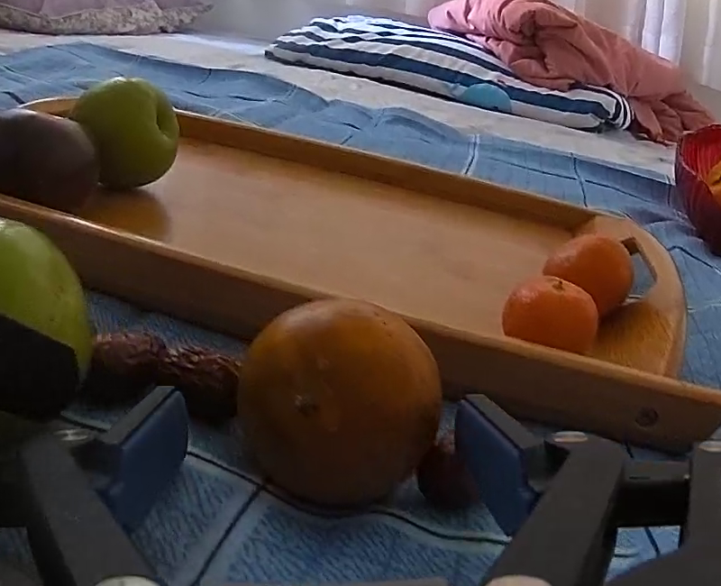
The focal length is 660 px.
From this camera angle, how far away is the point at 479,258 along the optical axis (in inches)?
13.94

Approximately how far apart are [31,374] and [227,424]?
0.08 meters

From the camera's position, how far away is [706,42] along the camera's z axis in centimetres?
153.1

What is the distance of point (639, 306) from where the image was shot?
283mm

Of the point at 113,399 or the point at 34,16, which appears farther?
the point at 34,16

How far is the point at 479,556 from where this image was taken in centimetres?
15.7

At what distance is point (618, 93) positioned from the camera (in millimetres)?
1215

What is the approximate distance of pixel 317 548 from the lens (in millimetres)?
150

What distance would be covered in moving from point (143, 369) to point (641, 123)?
4.489 ft

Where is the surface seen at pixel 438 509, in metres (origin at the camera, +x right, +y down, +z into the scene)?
(0.021, 0.058, 0.173)

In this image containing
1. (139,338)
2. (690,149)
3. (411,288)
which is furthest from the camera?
(690,149)

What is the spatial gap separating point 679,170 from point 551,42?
0.70m

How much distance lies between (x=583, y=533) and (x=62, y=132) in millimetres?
274

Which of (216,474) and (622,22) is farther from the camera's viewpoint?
(622,22)

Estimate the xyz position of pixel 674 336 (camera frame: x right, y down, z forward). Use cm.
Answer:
(12.2, 1.9, 24.2)

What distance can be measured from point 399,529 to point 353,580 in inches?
0.89

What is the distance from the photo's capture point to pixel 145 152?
1.073 feet

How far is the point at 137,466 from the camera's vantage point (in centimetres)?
10.1

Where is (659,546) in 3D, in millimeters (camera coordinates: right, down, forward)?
(75, 65, 149)

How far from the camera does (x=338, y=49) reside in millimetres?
1240

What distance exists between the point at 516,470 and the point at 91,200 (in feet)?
0.94

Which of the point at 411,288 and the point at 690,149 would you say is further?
the point at 690,149

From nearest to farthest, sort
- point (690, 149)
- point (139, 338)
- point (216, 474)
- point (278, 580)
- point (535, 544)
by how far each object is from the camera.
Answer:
point (535, 544), point (278, 580), point (216, 474), point (139, 338), point (690, 149)
